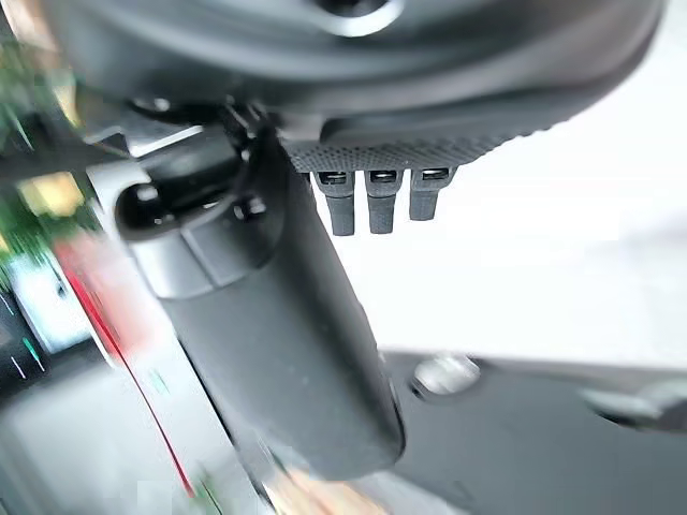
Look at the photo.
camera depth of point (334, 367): 8 cm
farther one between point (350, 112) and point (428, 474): Point (428, 474)
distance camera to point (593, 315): 62 cm
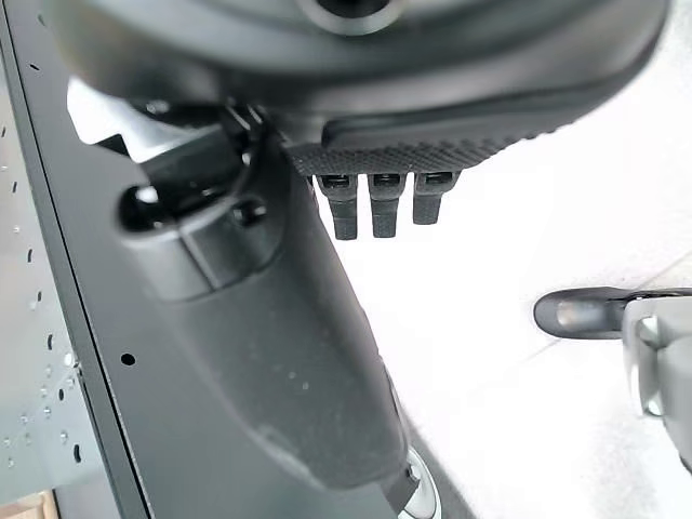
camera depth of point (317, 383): 7 cm
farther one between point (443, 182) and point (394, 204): Point (394, 204)
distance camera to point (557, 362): 45 cm
